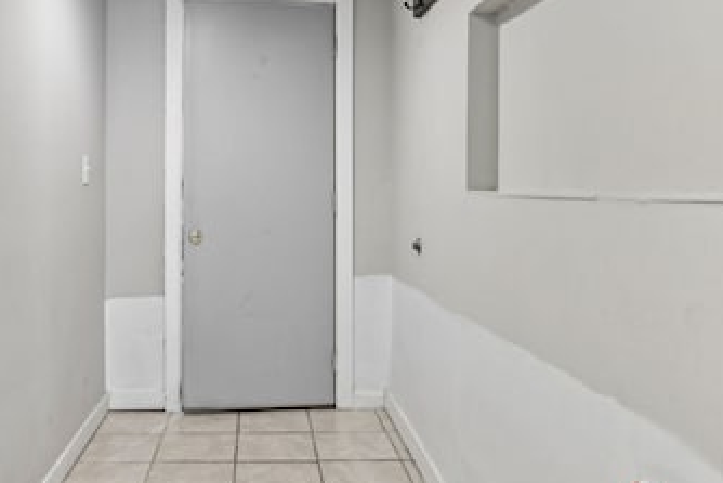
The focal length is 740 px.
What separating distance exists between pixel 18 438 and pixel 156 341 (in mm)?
1464

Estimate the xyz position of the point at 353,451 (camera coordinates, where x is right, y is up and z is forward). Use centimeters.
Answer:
(-5, -93, 340)

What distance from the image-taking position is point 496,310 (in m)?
2.23

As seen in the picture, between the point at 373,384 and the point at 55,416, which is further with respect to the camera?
the point at 373,384

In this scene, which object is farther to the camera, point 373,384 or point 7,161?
point 373,384

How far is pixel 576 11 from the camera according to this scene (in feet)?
5.81

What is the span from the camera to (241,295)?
12.6ft

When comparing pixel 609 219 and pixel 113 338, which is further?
pixel 113 338

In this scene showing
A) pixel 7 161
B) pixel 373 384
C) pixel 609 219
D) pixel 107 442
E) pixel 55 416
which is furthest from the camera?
pixel 373 384

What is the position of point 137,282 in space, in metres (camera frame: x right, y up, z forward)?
(-1.18, -0.22, 3.79)

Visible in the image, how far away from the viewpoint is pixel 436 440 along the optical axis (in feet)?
9.72

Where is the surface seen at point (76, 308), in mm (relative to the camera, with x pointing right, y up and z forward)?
(-1258, -299, 3151)

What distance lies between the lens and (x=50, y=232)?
2717mm

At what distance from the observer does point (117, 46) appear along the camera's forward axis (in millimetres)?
3692

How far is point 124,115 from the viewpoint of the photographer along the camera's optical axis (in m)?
3.73

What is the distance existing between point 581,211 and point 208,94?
8.29ft

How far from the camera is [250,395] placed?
3.90m

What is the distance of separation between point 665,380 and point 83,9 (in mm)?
2842

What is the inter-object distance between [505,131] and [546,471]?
98cm

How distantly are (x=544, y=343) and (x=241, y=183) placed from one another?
2.26 m

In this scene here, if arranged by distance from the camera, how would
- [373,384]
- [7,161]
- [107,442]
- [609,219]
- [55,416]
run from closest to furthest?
[609,219] < [7,161] < [55,416] < [107,442] < [373,384]

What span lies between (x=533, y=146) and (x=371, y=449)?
1880mm

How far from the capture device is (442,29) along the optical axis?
280cm
